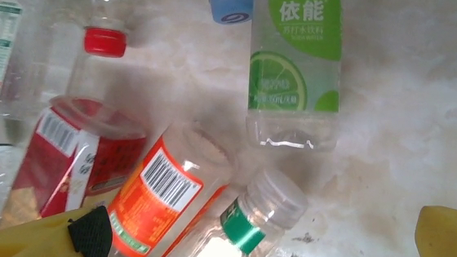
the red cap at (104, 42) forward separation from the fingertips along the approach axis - 6.6 inches
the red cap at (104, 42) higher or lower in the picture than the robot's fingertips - higher
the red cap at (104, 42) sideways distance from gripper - 4.6 inches to the left
